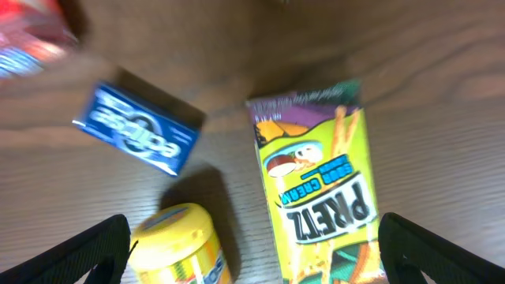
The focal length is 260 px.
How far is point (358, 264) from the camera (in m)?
0.184
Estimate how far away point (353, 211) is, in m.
0.177
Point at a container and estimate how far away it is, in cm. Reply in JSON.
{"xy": [176, 256], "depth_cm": 15.8}
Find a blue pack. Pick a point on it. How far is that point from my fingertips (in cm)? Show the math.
Where the fingertips would meet: at (249, 235), depth ~ 9.5 cm
Blue pack: at (121, 119), depth ~ 17.7 cm
Forward = object depth - fingertip depth = 17.7 - 9.5 = 8.2 cm
Right of the fingertips ~ -8.9 cm
Down from the fingertips ~ -5.0 cm
Distance = sqrt(forward**2 + right**2 + down**2) = sqrt(8.2**2 + (-8.9)**2 + (-5.0)**2) = 13.1 cm
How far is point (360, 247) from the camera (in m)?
0.181
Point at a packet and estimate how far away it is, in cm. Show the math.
Pixel: (309, 122)
Edges: (267, 200), (371, 179)
Size in pixels = sqrt((371 - 267)**2 + (200 - 179)**2) = 106 px
True size ~ 7.3 cm
Distance from the camera = focal length * true size / size in pixels = 260 * 7.3 / 106 = 17.9 cm
